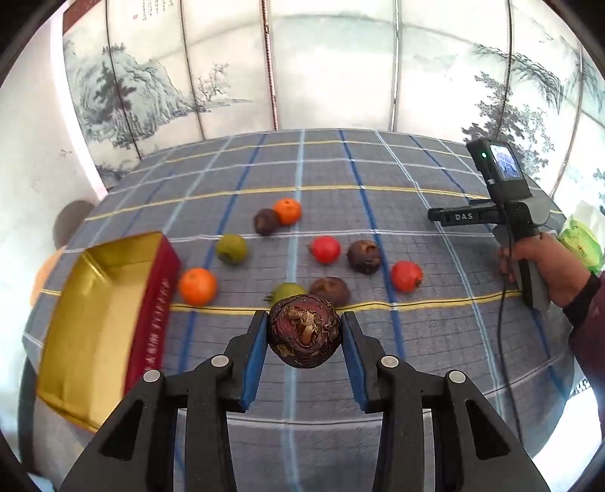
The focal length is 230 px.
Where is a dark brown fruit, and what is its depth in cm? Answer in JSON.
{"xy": [303, 335], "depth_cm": 10.1}
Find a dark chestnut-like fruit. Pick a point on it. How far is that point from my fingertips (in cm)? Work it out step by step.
Where the fingertips would meet: at (303, 317), depth ≈ 13.1 cm
Dark chestnut-like fruit: at (332, 289), depth ≈ 20.9 cm
Ahead = object depth − fingertip depth = 20.9 − 13.1 = 7.8 cm
Right of the fingertips ≈ 2.7 cm
Down from the fingertips ≈ -0.5 cm
Distance = √(ahead² + right² + down²) = √(7.8² + 2.7² + (-0.5)²) = 8.3 cm
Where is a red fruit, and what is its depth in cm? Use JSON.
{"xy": [406, 275], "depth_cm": 20.6}
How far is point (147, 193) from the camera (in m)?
0.406
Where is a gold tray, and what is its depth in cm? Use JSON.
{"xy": [114, 287], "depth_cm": 24.4}
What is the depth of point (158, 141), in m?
1.039
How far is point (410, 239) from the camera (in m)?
0.274
